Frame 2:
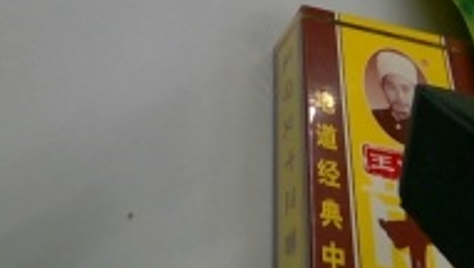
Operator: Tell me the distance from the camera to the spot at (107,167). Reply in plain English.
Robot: Looks like 14.9 cm.
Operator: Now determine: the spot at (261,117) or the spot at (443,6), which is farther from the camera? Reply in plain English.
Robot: The spot at (443,6) is the more distant one.
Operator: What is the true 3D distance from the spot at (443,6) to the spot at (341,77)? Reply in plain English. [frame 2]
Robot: Roughly 9.0 cm in a straight line.
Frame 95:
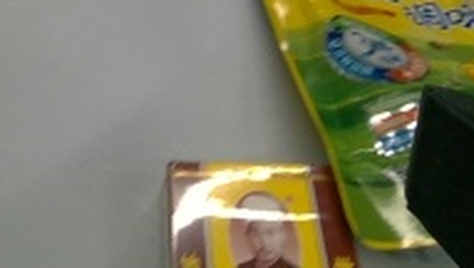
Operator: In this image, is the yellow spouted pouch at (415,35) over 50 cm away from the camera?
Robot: no
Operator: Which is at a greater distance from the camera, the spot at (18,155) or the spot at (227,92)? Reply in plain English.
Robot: The spot at (227,92) is deeper.
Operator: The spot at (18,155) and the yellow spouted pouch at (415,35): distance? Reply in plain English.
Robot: About 17.3 cm, straight-line.
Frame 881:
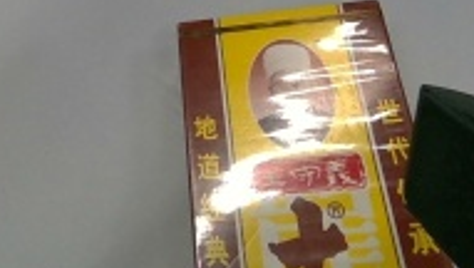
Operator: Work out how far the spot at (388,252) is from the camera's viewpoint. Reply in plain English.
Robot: 13.5 cm.
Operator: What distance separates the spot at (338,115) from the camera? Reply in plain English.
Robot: The camera is 14.7 cm from the spot at (338,115).
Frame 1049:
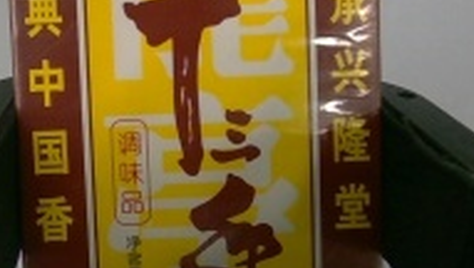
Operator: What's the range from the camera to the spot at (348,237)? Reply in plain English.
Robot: Estimated at 8.3 cm.
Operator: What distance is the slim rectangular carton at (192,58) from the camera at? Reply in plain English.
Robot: The depth is 7.5 cm.
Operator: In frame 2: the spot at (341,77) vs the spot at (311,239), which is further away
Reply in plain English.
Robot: The spot at (341,77) is further.
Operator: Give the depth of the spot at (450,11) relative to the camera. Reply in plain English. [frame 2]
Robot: Somewhere near 22.7 cm.
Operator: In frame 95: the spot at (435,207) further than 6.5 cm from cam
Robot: yes
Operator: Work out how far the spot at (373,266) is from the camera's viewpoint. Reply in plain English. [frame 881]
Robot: The depth is 13.3 cm.
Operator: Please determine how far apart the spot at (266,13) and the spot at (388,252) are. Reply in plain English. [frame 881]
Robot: It's about 7.1 cm.
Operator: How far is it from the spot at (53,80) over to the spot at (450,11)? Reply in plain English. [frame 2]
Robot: approx 15.9 cm
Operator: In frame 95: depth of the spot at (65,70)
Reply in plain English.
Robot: I'd say 21.3 cm.
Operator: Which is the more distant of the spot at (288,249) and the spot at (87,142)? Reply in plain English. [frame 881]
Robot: I think the spot at (87,142).
